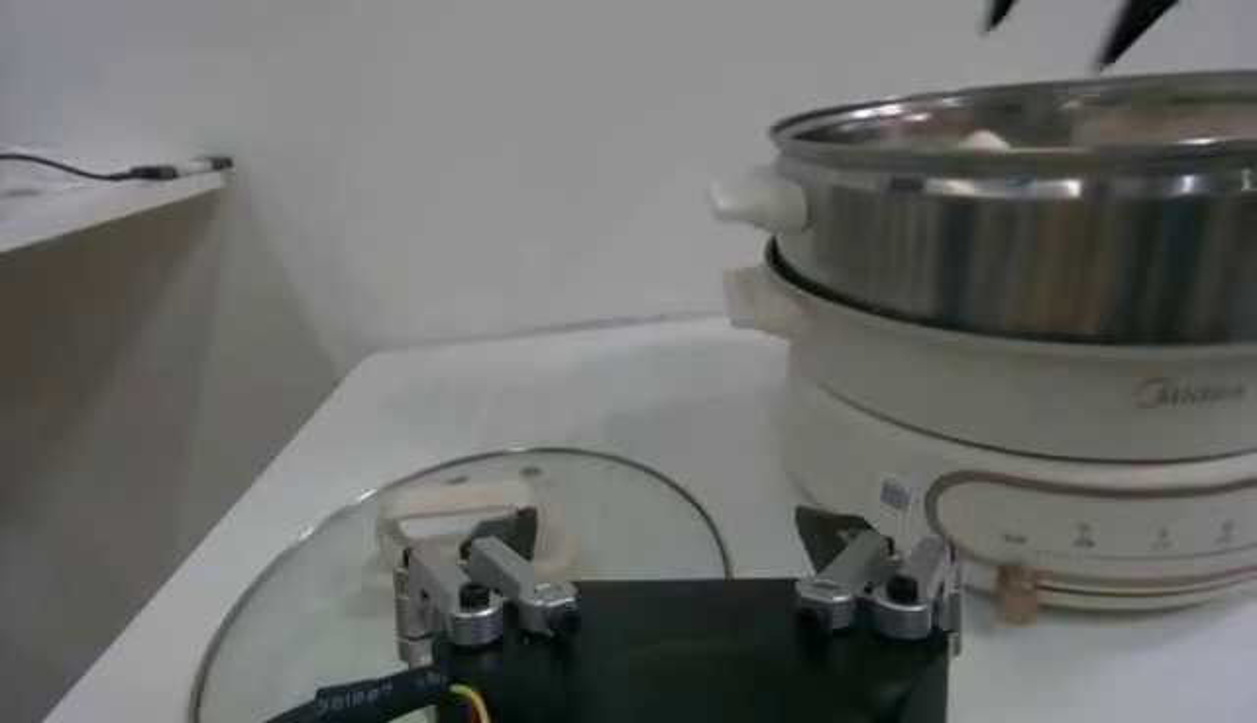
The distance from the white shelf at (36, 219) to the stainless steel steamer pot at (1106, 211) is 63cm.
